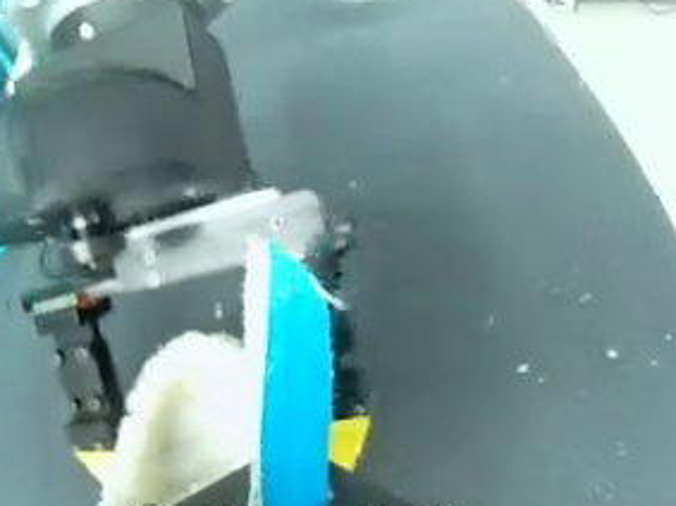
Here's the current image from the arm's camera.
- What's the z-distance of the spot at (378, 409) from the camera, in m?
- 0.209 meters
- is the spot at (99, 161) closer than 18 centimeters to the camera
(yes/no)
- yes
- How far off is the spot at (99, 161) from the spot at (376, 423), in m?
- 0.151 meters
